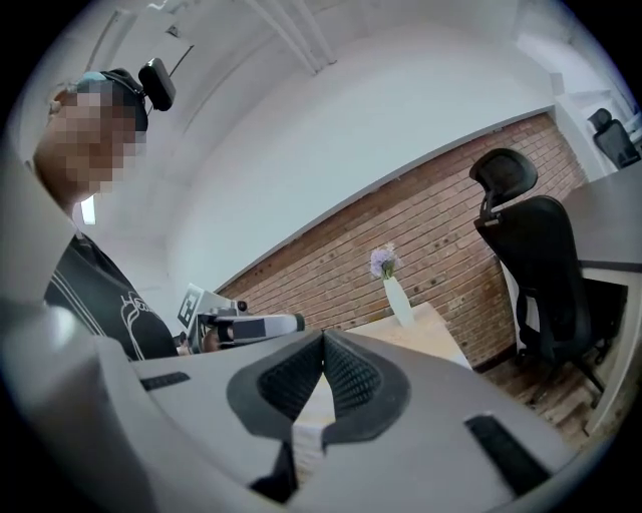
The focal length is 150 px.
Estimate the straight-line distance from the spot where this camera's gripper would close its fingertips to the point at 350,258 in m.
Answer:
0.88

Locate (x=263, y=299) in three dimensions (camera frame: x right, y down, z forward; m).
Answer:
(-0.531, 0.391, 1.284)

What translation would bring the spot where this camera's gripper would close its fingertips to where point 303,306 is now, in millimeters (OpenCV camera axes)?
(-137, 330, 1006)

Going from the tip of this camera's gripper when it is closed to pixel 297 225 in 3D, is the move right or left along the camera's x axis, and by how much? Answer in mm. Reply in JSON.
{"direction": "left", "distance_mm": 155}

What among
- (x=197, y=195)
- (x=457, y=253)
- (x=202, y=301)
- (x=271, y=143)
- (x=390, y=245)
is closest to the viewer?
(x=202, y=301)

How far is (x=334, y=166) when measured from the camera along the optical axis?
0.86 m

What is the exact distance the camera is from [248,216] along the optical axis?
3.781 feet

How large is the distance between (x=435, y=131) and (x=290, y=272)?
4.448 feet

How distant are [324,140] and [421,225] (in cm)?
83.0

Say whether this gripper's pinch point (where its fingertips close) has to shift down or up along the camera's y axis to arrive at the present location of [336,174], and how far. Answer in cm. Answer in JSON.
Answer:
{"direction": "up", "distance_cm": 54.4}

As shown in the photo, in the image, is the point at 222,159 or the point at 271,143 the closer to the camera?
the point at 271,143

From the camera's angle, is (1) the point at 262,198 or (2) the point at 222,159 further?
(2) the point at 222,159

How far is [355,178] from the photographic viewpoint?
2.653ft

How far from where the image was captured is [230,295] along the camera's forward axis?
149.0 centimetres

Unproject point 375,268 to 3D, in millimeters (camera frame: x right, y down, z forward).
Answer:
(209, 49, 576)

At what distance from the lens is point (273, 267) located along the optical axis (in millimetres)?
1224

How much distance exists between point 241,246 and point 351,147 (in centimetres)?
111.9

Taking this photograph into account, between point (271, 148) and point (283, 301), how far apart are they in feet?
4.13

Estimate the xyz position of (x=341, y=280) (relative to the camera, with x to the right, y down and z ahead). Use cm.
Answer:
(12.7, 16.2, 98.9)

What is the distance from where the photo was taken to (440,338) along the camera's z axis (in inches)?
13.94

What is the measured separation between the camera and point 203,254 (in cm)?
149.7

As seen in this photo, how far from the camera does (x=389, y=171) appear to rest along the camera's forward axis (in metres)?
0.73

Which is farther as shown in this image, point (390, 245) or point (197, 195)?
point (197, 195)

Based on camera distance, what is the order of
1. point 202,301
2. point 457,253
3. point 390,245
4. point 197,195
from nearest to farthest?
point 202,301, point 390,245, point 457,253, point 197,195

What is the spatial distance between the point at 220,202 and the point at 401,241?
5.425ft

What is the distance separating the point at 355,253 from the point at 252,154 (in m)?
1.25

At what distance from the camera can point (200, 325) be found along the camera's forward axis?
16.1 cm
